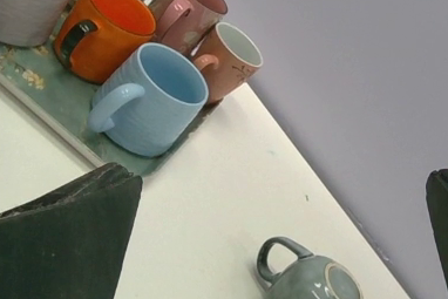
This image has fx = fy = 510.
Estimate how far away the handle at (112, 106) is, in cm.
49.4
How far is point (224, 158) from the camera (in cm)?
66.4
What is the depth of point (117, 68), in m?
0.54
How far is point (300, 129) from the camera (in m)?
0.84
